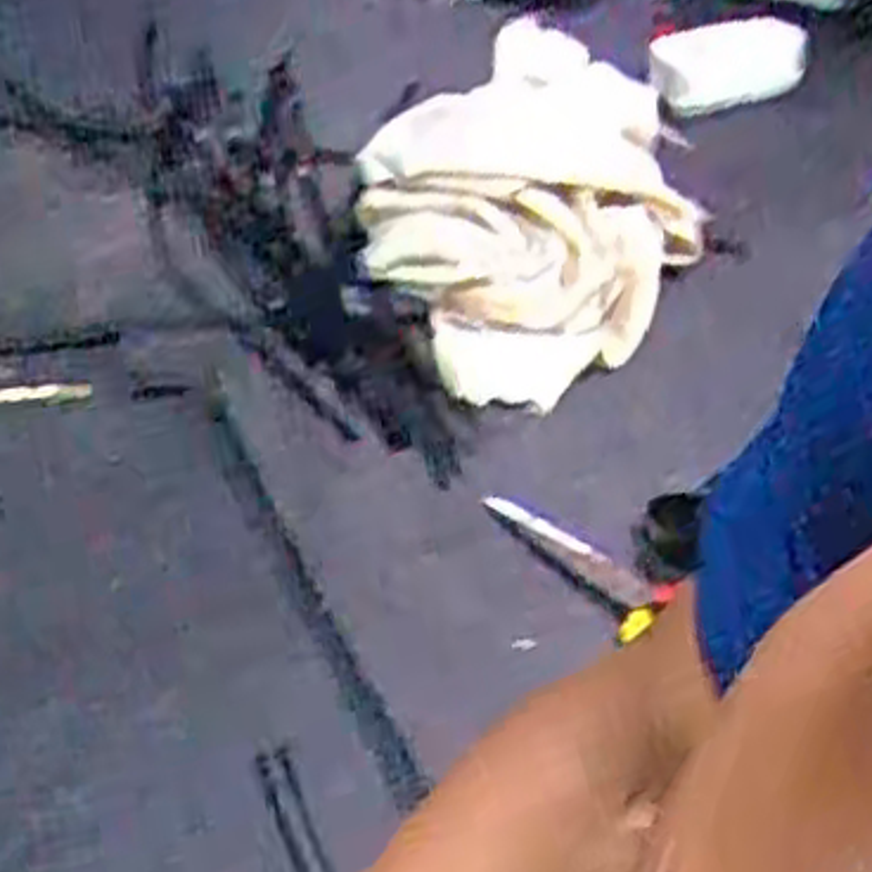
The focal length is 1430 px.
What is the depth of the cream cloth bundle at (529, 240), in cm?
108.2
